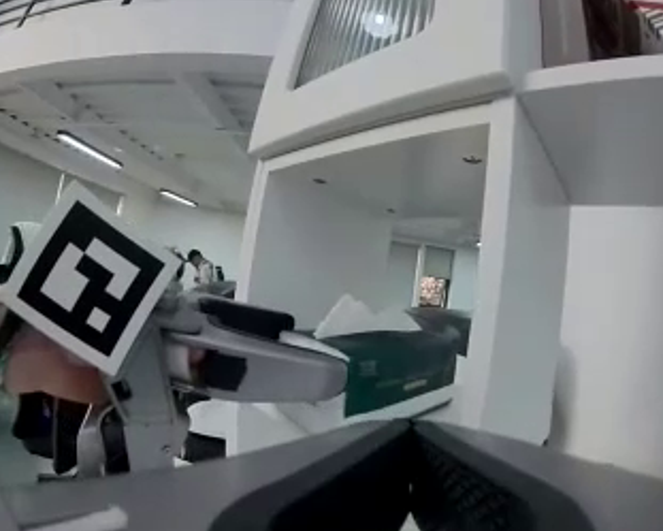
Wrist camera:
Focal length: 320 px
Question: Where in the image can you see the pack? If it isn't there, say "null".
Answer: (403, 359)

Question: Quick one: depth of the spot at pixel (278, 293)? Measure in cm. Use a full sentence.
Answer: Measured from the camera, the spot at pixel (278, 293) is 37.5 cm away.

